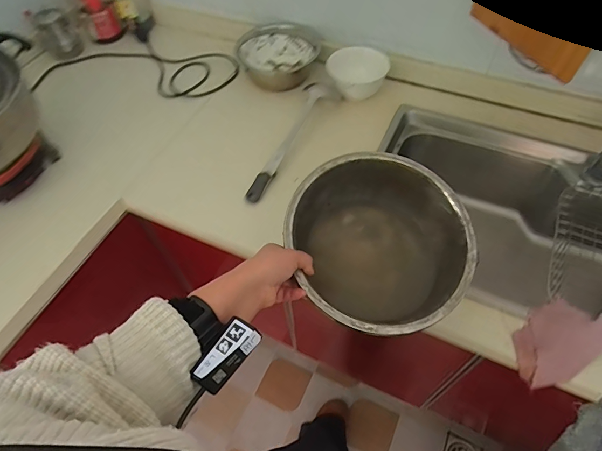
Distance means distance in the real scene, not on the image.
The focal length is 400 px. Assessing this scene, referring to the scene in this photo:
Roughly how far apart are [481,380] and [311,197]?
3.341 ft

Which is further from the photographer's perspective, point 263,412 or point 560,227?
point 263,412

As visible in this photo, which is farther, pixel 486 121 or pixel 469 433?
pixel 469 433

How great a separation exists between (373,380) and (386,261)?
0.809m

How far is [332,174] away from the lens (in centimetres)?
56.2

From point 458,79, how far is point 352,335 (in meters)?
0.835

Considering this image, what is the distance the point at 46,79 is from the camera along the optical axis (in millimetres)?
1025

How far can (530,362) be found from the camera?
0.585 meters

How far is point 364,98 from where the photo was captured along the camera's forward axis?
3.025 ft

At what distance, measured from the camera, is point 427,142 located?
35.11 inches

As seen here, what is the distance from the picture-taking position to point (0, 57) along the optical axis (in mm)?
779

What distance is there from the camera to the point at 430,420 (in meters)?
1.209

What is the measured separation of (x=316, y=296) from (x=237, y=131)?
583 mm

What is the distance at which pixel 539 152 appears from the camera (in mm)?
907

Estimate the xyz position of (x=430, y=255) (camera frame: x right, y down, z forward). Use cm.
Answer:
(18.8, 4.4, 57.6)

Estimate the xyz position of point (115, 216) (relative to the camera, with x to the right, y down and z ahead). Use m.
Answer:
(-0.374, -0.018, 0.799)

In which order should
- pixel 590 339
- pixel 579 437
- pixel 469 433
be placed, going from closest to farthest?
1. pixel 579 437
2. pixel 590 339
3. pixel 469 433

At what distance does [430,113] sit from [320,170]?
0.506m

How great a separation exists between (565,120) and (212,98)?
0.811m

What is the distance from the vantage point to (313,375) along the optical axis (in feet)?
4.297

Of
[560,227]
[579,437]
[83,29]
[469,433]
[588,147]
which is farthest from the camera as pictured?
[469,433]

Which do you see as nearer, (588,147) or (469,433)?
(588,147)

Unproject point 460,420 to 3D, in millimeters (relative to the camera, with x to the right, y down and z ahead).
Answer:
(503, 614, 1247)
